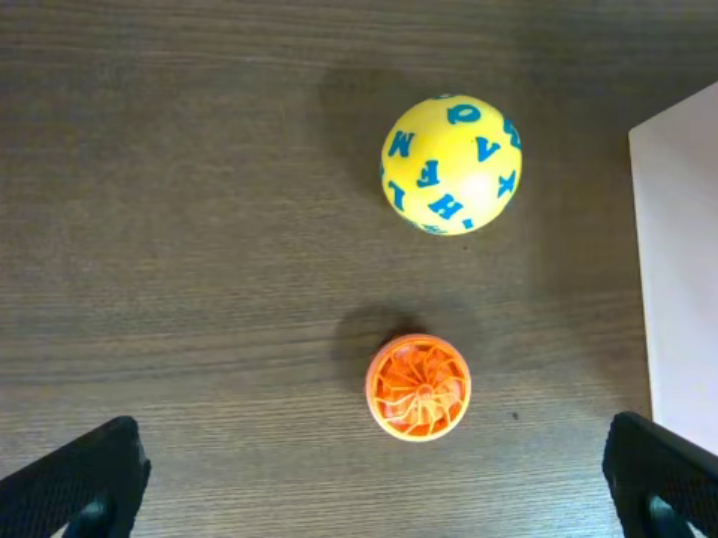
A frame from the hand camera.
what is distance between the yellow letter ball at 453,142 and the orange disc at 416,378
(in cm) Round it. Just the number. 11
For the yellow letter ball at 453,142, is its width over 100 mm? No.
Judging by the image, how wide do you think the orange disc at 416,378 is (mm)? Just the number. 50
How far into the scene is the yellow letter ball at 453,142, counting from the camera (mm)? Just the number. 205
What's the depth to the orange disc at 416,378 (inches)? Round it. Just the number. 9
